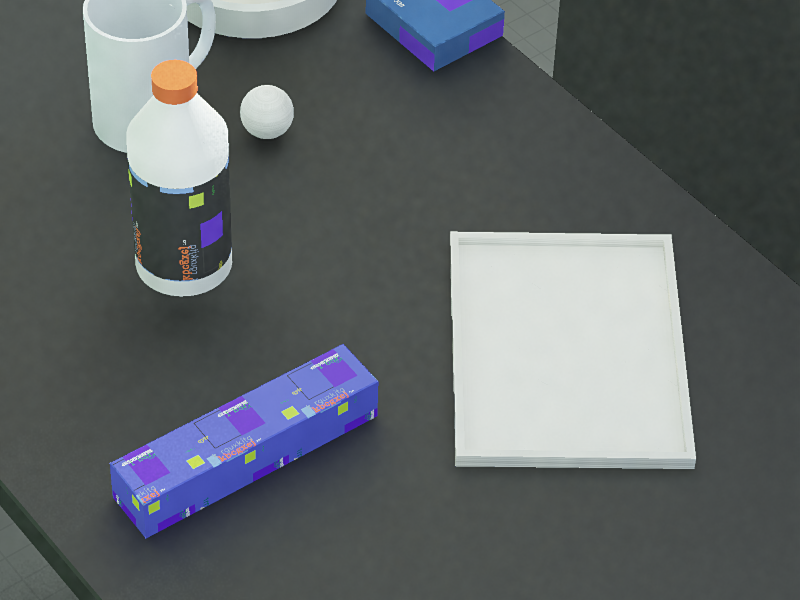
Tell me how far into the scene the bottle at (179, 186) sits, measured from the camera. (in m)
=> Roughly 1.68 m
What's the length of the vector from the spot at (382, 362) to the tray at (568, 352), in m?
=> Roughly 0.13 m
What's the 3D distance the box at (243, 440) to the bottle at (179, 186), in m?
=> Roughly 0.18 m
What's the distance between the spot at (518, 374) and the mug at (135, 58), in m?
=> Roughly 0.36 m
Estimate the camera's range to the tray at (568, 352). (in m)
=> Roughly 1.73 m
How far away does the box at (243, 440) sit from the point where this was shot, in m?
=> Roughly 1.63 m
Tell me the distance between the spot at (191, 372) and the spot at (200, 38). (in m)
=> Roughly 0.30 m
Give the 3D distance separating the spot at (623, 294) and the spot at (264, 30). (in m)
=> Roughly 0.37 m
